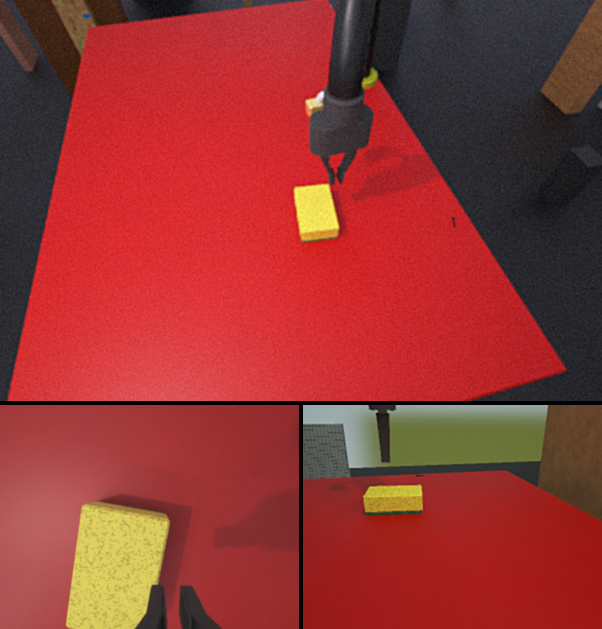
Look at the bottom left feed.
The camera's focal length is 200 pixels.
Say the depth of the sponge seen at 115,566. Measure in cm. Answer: Roughly 17.1 cm.
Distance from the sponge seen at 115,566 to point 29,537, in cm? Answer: Looks like 10.3 cm.
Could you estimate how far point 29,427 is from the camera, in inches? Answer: About 7.6 in from the camera.
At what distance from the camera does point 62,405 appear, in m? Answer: The depth is 0.189 m.
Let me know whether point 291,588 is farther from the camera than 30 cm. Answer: no
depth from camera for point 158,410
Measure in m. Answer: Roughly 0.188 m from the viewpoint.
